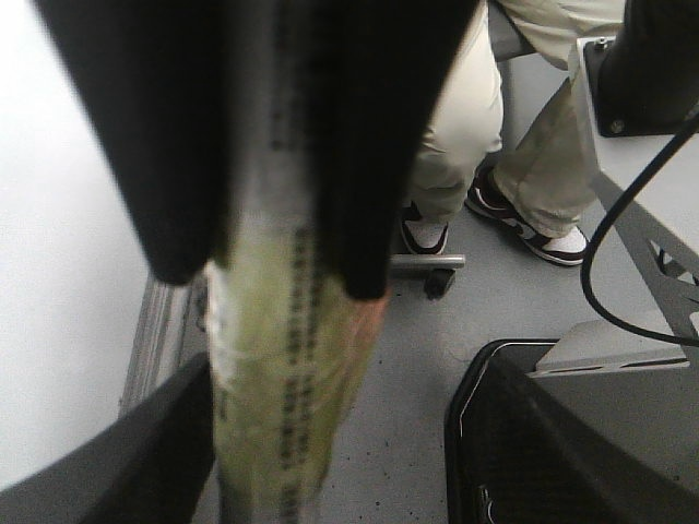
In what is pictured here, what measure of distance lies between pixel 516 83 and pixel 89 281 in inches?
46.52

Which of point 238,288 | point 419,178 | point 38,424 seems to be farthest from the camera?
point 419,178

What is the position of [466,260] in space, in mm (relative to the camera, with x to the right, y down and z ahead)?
(236, 41, 1089)

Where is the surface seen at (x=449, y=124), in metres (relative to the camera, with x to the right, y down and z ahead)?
(0.119, -0.138, 0.648)

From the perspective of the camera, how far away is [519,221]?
103.9cm

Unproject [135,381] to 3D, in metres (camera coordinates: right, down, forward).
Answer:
(-0.078, 0.052, 0.199)

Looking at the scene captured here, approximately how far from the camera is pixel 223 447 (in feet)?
0.248

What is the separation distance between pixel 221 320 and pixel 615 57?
0.346 meters

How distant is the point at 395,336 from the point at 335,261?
988 mm

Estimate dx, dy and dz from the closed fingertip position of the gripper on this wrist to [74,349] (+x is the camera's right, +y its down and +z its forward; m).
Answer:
(-0.094, 0.005, 0.070)

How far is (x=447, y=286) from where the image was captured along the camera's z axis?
1026mm

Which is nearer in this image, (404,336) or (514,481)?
(514,481)

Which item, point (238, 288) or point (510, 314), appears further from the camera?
point (510, 314)

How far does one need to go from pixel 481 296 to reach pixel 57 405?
3.116 feet

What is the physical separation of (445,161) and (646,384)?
12.95 inches

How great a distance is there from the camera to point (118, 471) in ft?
0.230

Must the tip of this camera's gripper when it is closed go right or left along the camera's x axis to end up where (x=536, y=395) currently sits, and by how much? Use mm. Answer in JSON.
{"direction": "right", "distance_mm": 33}

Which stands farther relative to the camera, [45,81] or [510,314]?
[510,314]

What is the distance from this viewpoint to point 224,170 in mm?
59

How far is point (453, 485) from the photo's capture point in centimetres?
89.5

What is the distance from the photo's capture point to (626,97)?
1.111 feet

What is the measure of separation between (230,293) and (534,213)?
96.6 centimetres

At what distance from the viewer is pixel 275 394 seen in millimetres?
69

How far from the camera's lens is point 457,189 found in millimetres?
762

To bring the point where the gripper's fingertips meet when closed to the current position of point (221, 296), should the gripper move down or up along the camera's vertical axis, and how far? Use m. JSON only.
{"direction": "up", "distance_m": 0.026}

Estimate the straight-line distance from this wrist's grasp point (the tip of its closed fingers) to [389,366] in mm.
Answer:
919

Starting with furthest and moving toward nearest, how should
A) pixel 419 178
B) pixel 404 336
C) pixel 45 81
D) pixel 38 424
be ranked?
pixel 404 336, pixel 419 178, pixel 45 81, pixel 38 424
